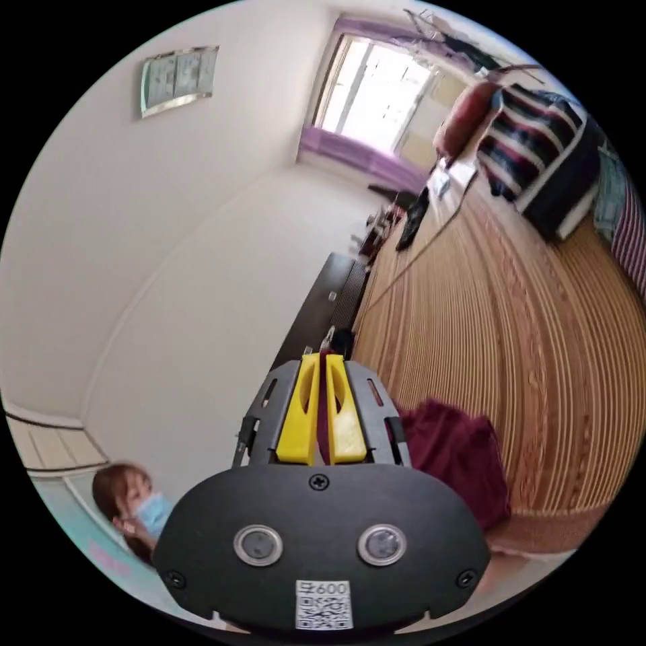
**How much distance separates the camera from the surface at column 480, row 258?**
0.56 meters

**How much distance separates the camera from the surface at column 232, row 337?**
2.07 meters

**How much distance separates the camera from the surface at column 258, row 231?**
2.73 meters

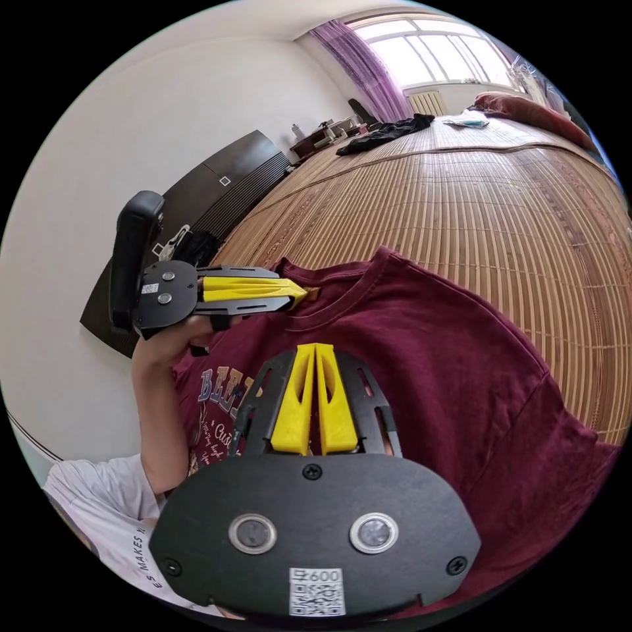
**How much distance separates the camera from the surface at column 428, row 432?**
0.12 meters

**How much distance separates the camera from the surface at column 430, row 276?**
0.19 meters

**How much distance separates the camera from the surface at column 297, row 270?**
0.35 meters

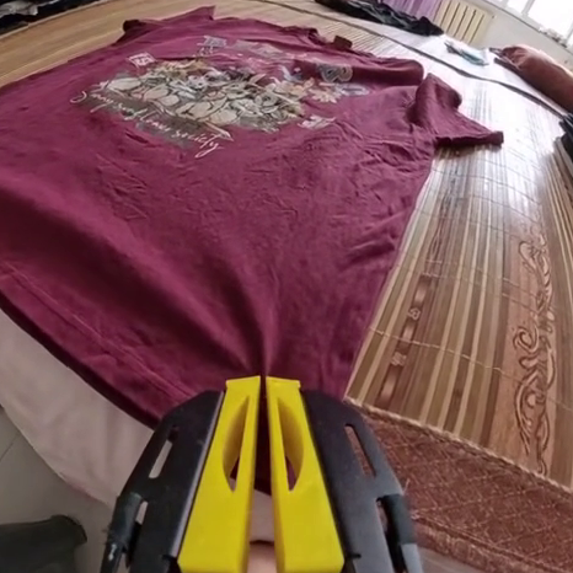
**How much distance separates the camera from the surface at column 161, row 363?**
0.25 meters

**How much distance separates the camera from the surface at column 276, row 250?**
0.33 meters

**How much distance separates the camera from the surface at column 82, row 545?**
0.69 meters

